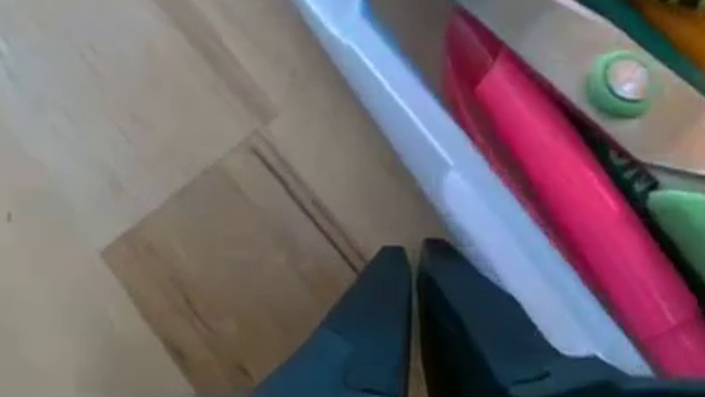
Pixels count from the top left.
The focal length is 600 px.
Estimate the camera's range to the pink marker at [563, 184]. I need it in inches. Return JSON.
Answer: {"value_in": 3.4}
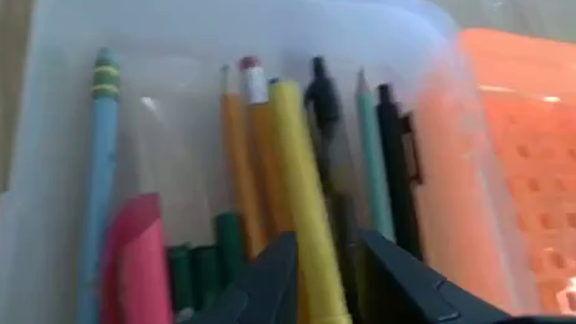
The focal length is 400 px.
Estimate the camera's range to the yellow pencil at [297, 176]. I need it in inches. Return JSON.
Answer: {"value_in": 4.5}
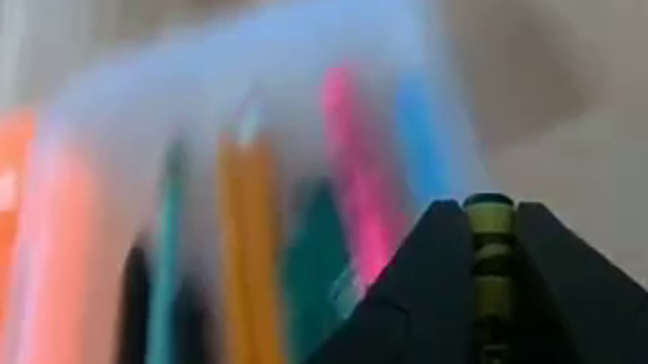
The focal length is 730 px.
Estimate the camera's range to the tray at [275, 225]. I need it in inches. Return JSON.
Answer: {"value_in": 9.2}
